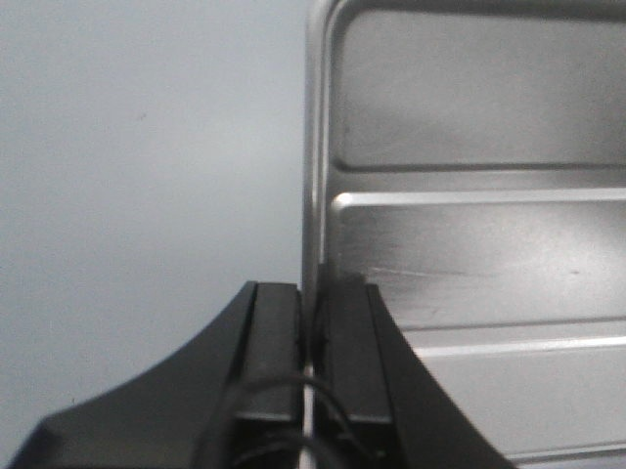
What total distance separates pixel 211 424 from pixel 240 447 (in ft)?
0.041

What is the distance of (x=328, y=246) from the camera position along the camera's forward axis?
0.419 feet

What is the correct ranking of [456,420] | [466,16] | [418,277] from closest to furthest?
[456,420] < [466,16] < [418,277]

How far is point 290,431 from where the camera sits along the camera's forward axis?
7.4 centimetres

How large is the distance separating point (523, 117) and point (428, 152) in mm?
27

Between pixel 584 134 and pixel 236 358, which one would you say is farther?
pixel 584 134

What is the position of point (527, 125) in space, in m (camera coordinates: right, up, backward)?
(0.062, 0.024, -0.135)

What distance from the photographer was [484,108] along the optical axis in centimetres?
13.2

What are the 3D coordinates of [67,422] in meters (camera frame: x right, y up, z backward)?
(-0.029, -0.026, -0.060)

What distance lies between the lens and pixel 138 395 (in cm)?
6.9

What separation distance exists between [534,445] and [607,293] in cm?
5.3

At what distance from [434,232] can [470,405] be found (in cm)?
5.6

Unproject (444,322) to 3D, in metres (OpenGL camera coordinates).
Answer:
(0.044, -0.035, -0.151)

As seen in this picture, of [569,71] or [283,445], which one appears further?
[569,71]

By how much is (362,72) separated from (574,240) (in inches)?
3.40

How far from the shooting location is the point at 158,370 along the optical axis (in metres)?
0.076

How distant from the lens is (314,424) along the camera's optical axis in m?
0.088

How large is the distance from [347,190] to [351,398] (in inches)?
2.52

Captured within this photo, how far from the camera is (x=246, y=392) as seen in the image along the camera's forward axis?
0.077 m

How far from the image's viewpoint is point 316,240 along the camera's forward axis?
0.122 m

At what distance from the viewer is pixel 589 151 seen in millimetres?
138

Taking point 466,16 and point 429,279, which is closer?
point 466,16

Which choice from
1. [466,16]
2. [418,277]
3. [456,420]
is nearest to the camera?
[456,420]
